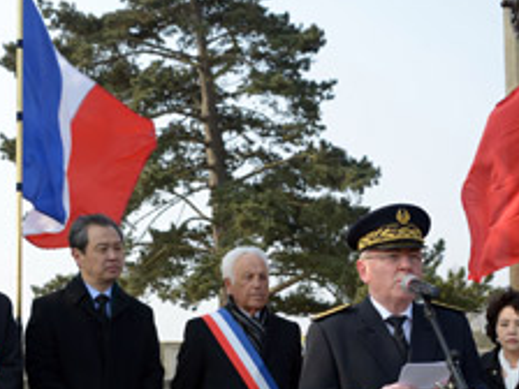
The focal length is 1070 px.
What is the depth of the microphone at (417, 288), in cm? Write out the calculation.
Edge pixels: (402, 276), (435, 298)
Physical size across the line of sight ≈ 12.0 cm
Apparent size = sqrt((435 - 402)^2 + (298 - 276)^2) = 40 px
Distance from the camera = focal length * physical size / apparent size = 1070 * 12.0 / 40 = 321.0 cm
